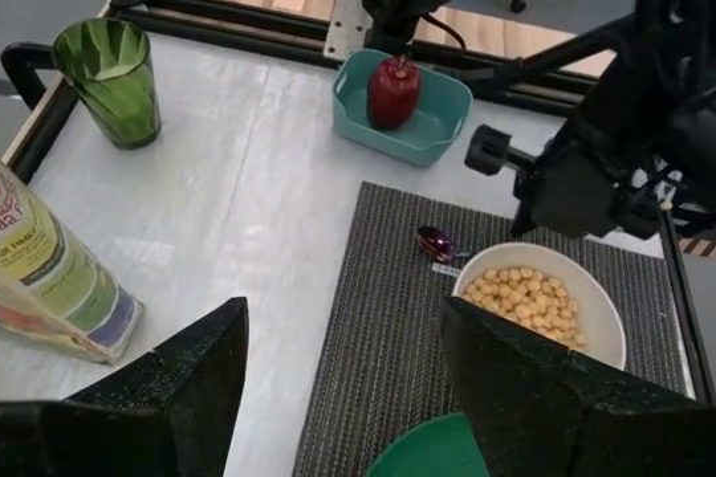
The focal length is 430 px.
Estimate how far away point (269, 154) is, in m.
0.511
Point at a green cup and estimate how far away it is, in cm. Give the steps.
Pixel: (100, 51)
Endpoints: (83, 103), (150, 55)
Apparent size = √((150 − 83)² + (103 − 55)²) = 82 px
True size ≈ 8.2 cm
Depth = focal length × true size ÷ apparent size = 430 × 8.2 ÷ 82 = 43.0 cm
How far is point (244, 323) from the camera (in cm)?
9.7
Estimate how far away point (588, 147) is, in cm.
35.9
